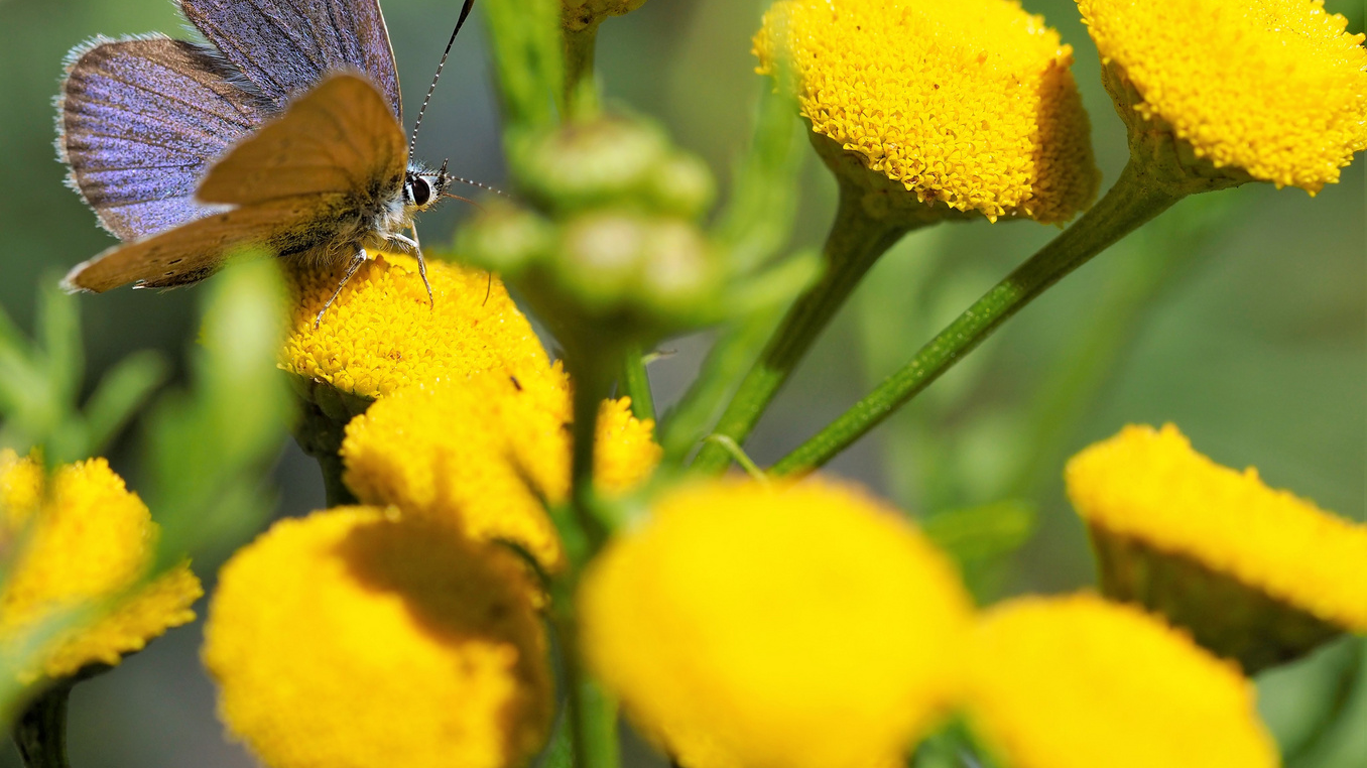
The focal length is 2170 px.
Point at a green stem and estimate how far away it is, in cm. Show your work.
Pixel: (993, 310)
Opposite edges: (774, 474), (1156, 183)
Size in pixels = √((1156 − 774)² + (474 − 183)²) = 480 px
Actual size ≈ 1.5 cm
Distance from the camera = focal length × actual size / size in pixels = 2170 × 1.5 / 480 = 6.8 cm
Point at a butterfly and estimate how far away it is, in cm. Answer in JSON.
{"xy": [249, 92], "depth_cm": 8.0}
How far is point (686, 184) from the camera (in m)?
0.048
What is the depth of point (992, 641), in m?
0.050
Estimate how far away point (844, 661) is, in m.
0.046
